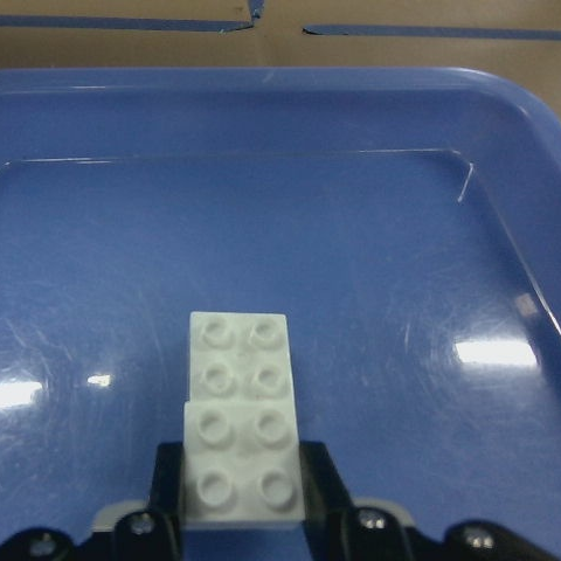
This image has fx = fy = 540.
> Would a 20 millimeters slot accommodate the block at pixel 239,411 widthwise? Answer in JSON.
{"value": false}
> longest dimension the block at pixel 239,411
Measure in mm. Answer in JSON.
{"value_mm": 64}
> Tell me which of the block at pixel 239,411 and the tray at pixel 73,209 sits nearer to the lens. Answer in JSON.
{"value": "block"}
